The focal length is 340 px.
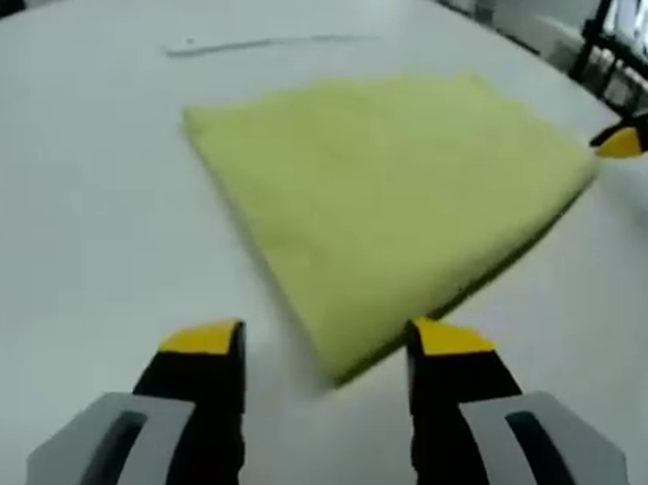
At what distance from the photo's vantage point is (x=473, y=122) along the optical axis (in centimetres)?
28.1

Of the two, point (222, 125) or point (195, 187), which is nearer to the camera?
point (195, 187)

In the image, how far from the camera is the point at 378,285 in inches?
6.24

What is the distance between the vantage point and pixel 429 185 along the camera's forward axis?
0.214 meters

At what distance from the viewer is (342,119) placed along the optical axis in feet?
0.819

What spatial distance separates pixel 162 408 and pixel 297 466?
7.2cm

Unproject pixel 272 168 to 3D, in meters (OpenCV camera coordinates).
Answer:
(-0.032, -0.046, 0.203)

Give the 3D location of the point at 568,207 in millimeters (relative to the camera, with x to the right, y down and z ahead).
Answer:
(210, -20, 233)

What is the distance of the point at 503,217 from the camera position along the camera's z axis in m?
0.206

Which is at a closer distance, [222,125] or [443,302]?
[443,302]

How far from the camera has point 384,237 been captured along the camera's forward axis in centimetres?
17.9

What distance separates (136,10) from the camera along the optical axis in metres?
0.404

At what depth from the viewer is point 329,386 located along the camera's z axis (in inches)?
5.28

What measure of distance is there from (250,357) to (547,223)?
22.3 centimetres

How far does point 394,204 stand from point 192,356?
0.478 ft

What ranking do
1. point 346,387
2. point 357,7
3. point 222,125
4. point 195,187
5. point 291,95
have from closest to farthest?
point 346,387 → point 195,187 → point 222,125 → point 291,95 → point 357,7

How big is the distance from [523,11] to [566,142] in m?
4.680
